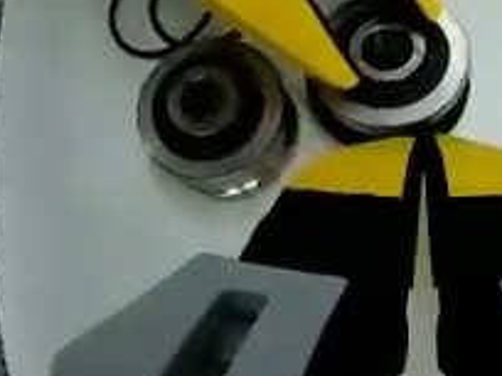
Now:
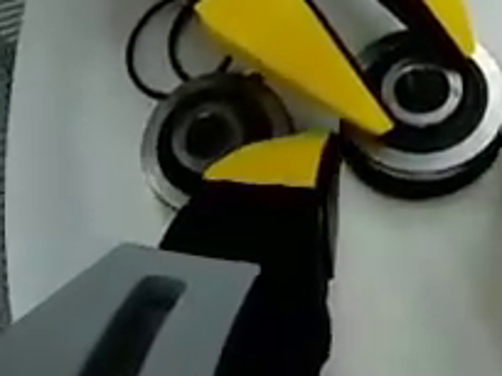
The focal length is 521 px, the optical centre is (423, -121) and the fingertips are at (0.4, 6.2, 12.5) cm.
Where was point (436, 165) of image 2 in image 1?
[397, 121]
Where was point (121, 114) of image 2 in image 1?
[106, 74]
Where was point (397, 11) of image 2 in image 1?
out of view
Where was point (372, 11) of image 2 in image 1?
out of view
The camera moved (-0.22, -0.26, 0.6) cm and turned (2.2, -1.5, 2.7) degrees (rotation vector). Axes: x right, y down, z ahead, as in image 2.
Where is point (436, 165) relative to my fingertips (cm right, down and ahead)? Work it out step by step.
Same point in image 1: (397, 121)
Lens distortion: too large to triangulate
Depth ≈ 10.5 cm
Right of the camera ≈ 0.3 cm
Down from the camera ≈ 6.5 cm
Offset = (right, down, depth) - fingertips = (0.3, 6.5, 10.5) - (0.4, 6.2, 12.5) = (-0.1, 0.3, -2.0) cm
If I closed now, would that point be between the fingertips? yes
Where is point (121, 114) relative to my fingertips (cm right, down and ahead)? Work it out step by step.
Same point in image 1: (106, 74)
Lens distortion: too large to triangulate
Depth ≈ 13.1 cm
Right of the camera ≈ -9.4 cm
Down from the camera ≈ 7.3 cm
Offset = (right, down, depth) - fingertips = (-9.4, 7.3, 13.1) - (0.4, 6.2, 12.5) = (-9.8, 1.1, 0.6) cm
If I closed now, would that point be between the fingertips? no
